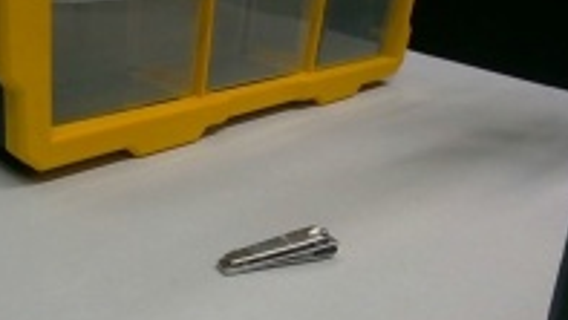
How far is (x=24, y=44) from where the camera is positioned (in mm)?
275

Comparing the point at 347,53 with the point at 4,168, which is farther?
the point at 347,53

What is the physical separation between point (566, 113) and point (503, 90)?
0.221 feet

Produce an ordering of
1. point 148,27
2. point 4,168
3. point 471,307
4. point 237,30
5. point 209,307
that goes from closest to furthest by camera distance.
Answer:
point 209,307 → point 471,307 → point 4,168 → point 148,27 → point 237,30

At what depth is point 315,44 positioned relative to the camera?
0.489 metres

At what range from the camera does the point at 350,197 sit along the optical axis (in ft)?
1.174

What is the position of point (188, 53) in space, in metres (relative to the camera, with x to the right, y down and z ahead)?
(-0.060, -0.066, 0.386)

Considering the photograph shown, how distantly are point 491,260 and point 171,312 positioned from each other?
16.3cm

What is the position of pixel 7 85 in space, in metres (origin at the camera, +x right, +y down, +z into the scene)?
(-0.131, -0.036, 0.281)

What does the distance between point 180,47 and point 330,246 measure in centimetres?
16.2

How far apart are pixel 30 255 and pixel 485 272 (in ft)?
0.678

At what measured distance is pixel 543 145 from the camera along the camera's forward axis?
0.495 m

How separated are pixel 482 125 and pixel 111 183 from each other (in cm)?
31.5

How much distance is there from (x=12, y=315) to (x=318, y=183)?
0.198 m

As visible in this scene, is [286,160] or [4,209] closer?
[4,209]

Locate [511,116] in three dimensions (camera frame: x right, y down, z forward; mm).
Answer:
(184, -35, 554)

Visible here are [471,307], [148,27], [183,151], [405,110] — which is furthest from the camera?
[405,110]

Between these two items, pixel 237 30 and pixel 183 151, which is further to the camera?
pixel 237 30

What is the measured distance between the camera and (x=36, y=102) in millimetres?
291

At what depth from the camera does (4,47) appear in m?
0.272

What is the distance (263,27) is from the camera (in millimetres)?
439

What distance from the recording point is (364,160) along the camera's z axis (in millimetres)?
414

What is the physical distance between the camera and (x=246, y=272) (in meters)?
0.269
